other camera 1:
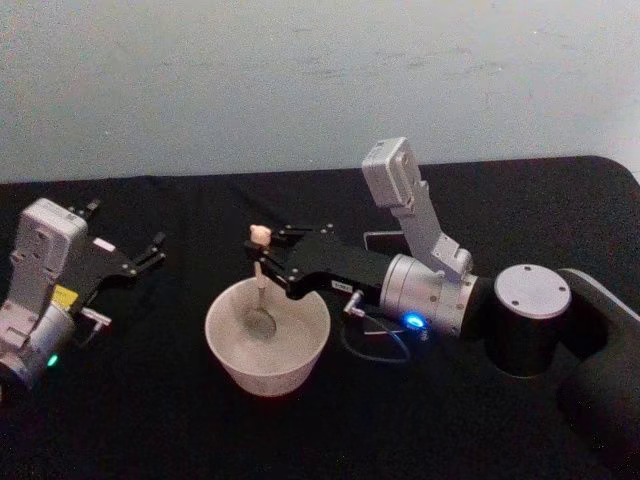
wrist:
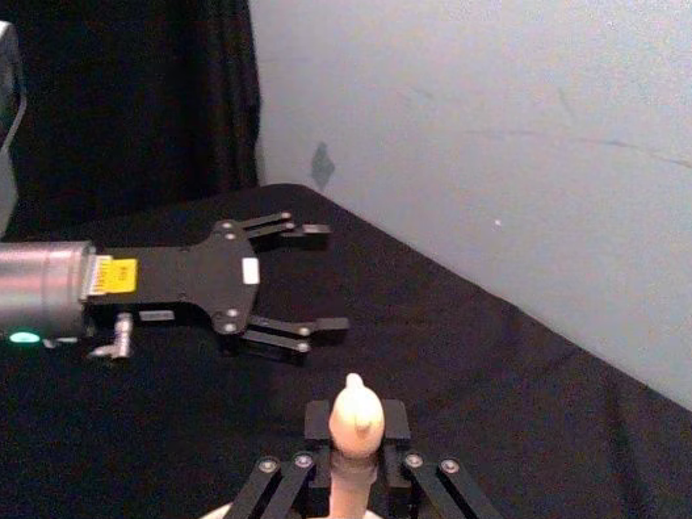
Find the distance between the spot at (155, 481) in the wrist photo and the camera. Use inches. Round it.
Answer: 13 inches
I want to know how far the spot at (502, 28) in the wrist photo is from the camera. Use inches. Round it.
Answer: 18 inches
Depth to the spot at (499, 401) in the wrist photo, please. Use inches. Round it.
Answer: 16 inches
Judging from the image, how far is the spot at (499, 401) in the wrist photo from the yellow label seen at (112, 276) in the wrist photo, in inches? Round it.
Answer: 12 inches
